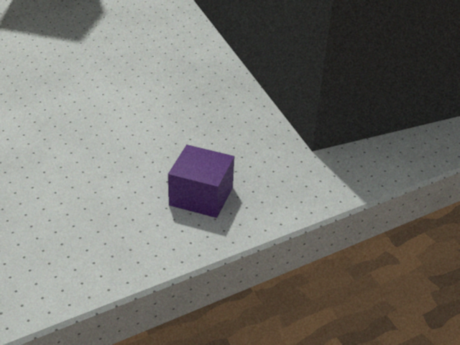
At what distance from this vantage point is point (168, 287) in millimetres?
342

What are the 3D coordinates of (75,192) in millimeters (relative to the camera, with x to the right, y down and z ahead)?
(-84, 11, 387)

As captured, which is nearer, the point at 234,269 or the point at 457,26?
the point at 234,269

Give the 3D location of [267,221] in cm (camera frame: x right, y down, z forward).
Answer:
(2.0, 2.6, 37.5)

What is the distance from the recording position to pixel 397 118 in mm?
433

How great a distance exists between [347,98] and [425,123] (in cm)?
6.9

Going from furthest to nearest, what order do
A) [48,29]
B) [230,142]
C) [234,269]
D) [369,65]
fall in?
[48,29], [230,142], [369,65], [234,269]

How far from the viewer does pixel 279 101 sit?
449 millimetres

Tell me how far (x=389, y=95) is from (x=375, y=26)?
0.05m

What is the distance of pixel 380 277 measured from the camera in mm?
1200

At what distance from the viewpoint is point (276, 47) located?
43.5cm

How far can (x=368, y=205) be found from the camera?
1.274 ft

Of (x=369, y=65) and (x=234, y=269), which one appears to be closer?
(x=234, y=269)

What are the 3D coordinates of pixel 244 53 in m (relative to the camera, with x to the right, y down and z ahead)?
(0.010, -0.082, 0.488)

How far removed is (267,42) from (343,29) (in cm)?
8.2

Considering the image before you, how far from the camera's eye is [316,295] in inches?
45.83

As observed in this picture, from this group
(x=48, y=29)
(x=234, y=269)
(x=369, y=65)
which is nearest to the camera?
(x=234, y=269)

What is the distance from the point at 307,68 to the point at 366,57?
0.108 ft

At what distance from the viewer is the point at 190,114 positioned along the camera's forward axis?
1.462 ft

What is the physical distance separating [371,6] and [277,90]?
0.10 m

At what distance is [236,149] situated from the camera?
420 mm

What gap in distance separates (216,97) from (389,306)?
787 millimetres
